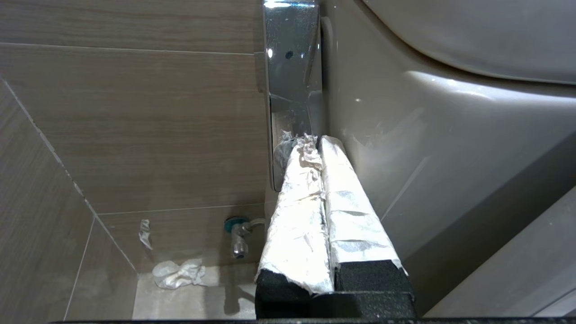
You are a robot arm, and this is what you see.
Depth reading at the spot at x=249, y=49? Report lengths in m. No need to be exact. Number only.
0.35
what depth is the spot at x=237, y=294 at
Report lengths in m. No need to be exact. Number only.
0.73
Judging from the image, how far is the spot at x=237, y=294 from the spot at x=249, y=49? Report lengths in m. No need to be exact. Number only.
0.60
